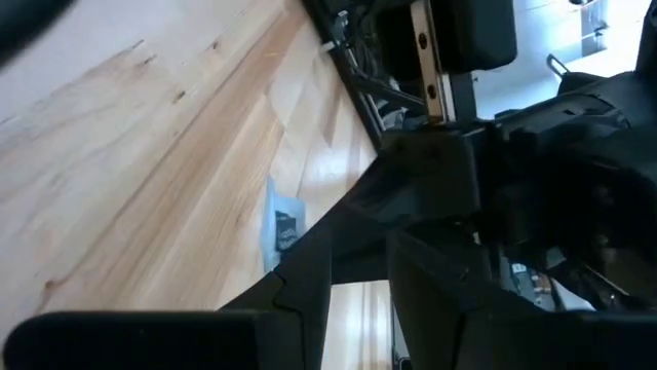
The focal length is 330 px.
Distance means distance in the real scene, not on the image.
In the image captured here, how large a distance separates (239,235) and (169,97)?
101mm

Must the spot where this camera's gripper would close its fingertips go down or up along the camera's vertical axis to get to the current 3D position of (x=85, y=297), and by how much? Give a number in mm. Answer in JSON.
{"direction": "down", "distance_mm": 26}

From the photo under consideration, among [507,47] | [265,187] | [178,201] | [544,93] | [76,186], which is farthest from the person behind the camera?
[544,93]

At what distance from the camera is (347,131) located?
55.4 centimetres

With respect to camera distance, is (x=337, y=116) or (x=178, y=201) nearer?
(x=178, y=201)

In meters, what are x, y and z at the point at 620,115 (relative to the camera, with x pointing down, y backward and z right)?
(-0.031, -0.142, 0.125)

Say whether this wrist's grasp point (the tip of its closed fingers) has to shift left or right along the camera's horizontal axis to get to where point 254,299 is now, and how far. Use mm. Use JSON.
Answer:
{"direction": "left", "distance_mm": 24}

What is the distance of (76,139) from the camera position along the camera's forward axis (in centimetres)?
14.9

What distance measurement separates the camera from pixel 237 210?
239 mm

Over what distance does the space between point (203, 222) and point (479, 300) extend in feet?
0.589

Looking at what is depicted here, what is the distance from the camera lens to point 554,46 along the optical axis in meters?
3.621

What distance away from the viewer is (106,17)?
0.592 feet

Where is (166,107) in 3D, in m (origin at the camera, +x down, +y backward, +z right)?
(-0.050, -0.203, -0.101)

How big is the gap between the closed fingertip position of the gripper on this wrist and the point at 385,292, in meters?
0.419

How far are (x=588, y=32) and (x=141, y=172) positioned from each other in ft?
15.295

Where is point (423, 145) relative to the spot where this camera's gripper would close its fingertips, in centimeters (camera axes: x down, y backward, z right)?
(-3.6, -2.3, 2.7)

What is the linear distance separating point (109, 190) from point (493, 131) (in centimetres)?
17.3

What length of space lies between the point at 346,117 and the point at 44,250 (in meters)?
0.485

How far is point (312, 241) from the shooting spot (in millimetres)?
94

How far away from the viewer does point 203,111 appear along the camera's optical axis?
23.4cm

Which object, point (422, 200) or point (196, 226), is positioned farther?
point (196, 226)

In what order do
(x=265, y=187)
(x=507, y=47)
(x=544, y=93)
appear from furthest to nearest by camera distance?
(x=544, y=93) → (x=265, y=187) → (x=507, y=47)

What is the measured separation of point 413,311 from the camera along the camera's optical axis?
82 millimetres

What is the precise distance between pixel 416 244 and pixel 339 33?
0.552 m

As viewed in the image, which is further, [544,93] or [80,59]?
[544,93]

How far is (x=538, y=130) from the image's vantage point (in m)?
0.131

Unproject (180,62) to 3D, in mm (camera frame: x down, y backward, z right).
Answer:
(-86, -226, -103)
